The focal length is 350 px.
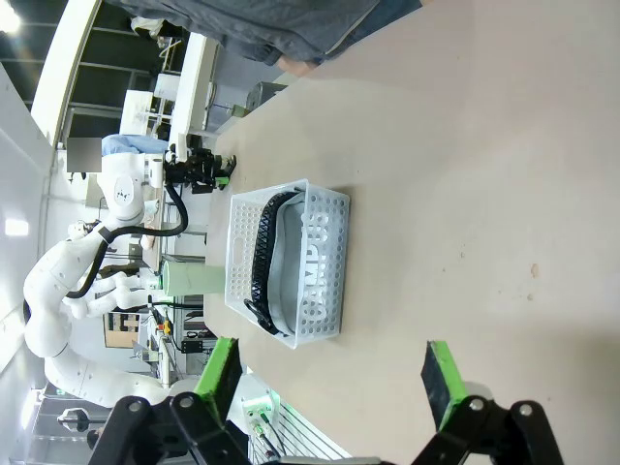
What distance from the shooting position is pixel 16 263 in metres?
3.149

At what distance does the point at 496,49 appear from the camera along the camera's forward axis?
277 millimetres

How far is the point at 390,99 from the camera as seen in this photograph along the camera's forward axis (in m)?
0.410

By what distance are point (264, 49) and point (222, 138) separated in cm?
48.8

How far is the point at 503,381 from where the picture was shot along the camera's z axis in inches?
10.24

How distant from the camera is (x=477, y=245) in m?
0.300

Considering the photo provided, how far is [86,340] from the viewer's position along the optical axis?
14.407 ft

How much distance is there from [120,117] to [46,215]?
71.44 inches

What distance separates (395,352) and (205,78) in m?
1.458

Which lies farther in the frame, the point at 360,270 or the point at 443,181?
the point at 360,270

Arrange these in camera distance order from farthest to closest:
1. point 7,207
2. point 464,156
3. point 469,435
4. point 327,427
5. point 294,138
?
point 7,207
point 294,138
point 327,427
point 464,156
point 469,435

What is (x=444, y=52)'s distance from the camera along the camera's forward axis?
335 millimetres

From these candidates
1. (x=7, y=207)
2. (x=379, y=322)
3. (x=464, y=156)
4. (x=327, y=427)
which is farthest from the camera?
(x=7, y=207)

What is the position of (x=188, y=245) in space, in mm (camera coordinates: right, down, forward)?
(-1110, 58, 3062)

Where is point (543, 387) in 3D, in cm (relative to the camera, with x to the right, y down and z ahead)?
(19.2, 12.2, 22.6)

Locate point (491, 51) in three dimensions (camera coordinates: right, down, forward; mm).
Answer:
(180, -187, 283)

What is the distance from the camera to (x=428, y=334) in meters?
0.340

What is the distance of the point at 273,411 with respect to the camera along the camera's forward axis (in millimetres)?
892

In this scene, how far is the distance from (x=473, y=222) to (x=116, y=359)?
5816 millimetres

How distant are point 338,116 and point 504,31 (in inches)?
11.12

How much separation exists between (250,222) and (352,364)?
353 millimetres

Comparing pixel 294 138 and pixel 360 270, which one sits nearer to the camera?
pixel 360 270

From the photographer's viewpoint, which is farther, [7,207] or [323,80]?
[7,207]
